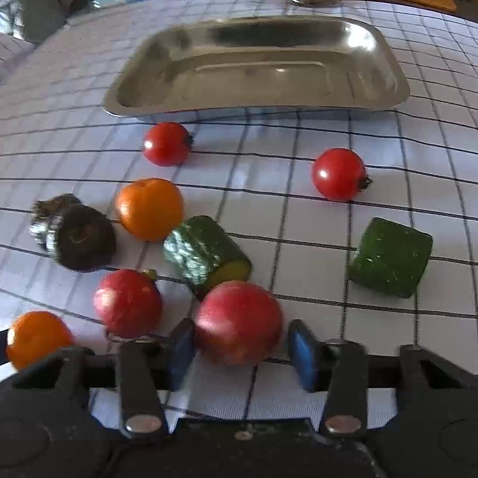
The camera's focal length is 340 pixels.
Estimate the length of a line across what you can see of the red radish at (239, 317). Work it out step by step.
Physical size ≈ 3.4 cm
Edges: (230, 364), (247, 282)
Size in the image = √((247 - 230)² + (364 - 282)²) = 84 px
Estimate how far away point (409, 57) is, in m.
0.315
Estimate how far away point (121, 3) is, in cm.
49.5
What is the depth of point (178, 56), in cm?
33.9
